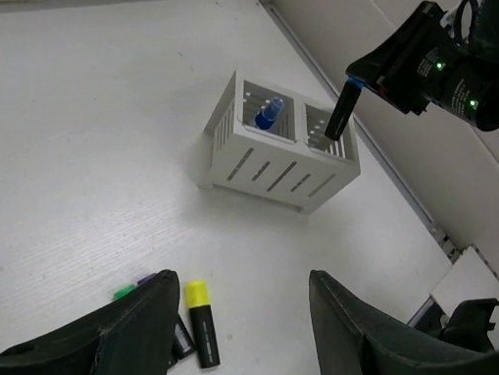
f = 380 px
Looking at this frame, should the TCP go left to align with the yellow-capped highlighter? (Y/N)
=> Y.
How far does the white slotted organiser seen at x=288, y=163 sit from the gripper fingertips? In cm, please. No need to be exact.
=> Around 37 centimeters.
